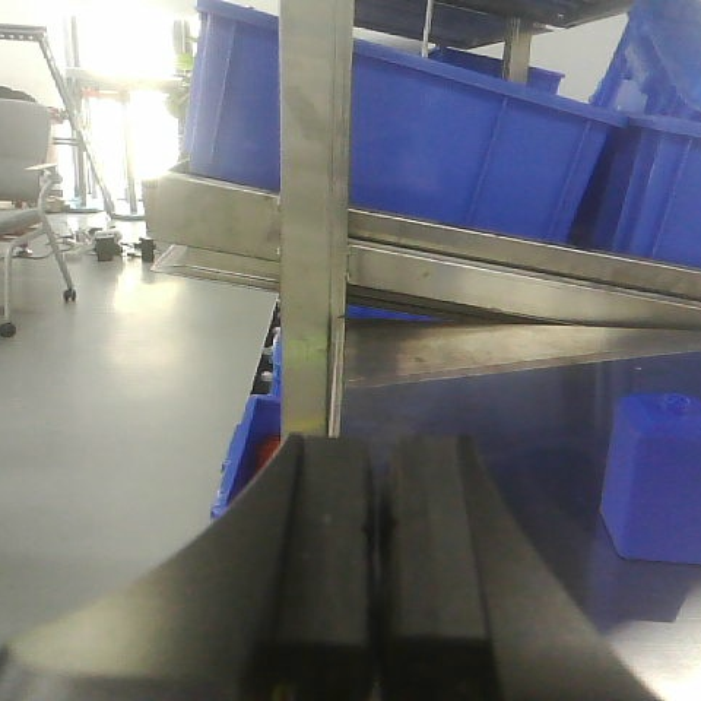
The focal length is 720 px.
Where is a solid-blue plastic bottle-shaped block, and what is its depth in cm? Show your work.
Position in the image: (669, 466)
Edges: (655, 559), (680, 394)
Span in pixels = √((680 - 655)² + (559 - 394)²) = 167 px
True span ≈ 8.0 cm
Distance = focal length × true span / span in pixels = 720 × 8.0 / 167 = 34.5 cm
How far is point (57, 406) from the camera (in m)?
2.031
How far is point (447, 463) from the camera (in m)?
0.100
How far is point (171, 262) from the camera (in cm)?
72.4
